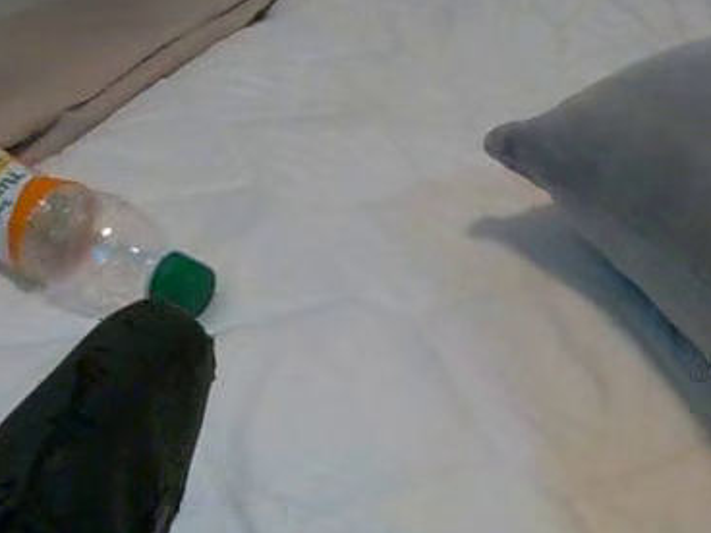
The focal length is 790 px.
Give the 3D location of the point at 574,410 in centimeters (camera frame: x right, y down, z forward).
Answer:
(9.8, 6.5, 34.6)

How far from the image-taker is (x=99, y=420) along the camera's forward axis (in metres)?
0.074

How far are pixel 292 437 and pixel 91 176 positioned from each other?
24.8 cm

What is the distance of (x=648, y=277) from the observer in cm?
35.4

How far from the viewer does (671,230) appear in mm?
330

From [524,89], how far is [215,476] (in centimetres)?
42.3

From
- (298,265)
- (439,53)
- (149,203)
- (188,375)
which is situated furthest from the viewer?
(439,53)

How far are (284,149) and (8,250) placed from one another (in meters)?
0.195

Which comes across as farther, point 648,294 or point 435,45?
point 435,45

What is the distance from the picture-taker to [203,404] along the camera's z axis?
10.2 cm

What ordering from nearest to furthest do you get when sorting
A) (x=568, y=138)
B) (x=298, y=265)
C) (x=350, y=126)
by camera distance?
(x=568, y=138)
(x=298, y=265)
(x=350, y=126)

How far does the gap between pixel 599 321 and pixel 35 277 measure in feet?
0.931

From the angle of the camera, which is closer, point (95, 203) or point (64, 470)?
point (64, 470)

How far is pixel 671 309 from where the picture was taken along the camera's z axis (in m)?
0.349

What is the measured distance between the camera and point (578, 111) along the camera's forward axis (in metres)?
0.381

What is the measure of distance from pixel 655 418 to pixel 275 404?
0.556ft

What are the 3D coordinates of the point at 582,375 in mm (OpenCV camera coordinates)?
(107, 52, 362)

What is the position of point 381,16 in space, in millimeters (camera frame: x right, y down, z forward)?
(25, -234, 740)

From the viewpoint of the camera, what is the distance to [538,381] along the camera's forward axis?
35.9cm

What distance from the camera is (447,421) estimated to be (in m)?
0.339

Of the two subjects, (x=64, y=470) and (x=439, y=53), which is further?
(x=439, y=53)

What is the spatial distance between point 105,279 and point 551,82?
0.403 m

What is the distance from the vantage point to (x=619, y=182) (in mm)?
354
